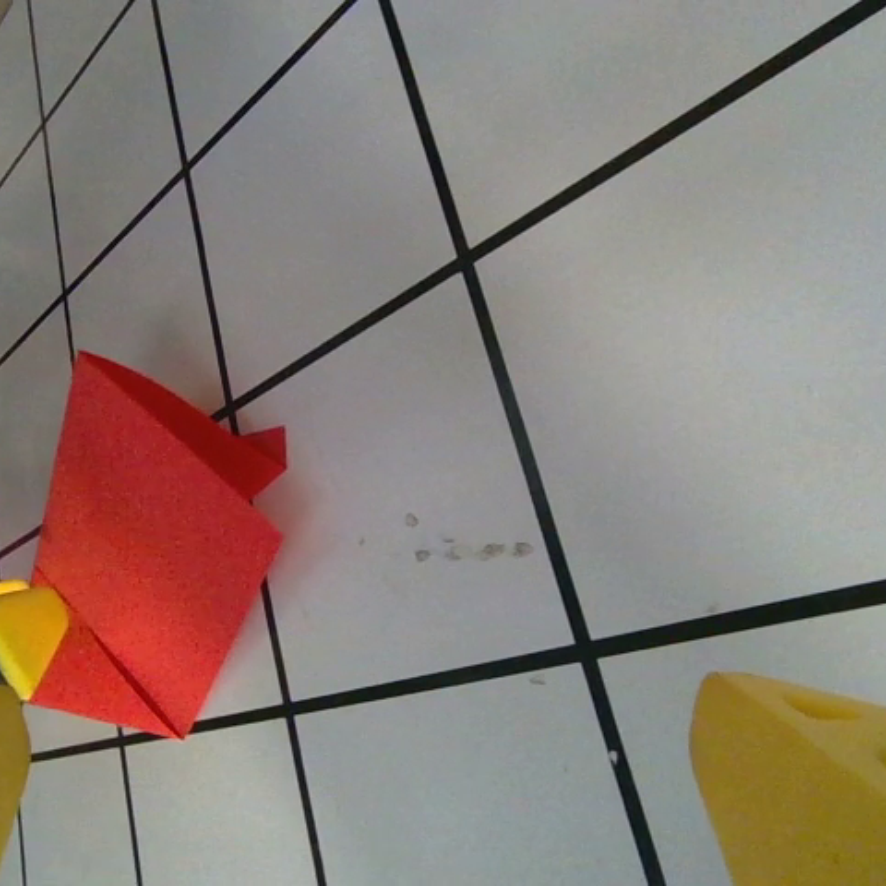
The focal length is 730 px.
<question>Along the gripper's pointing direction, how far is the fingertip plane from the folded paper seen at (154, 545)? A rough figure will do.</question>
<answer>5 in</answer>
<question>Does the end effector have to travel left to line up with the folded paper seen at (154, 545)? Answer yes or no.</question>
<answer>Yes</answer>
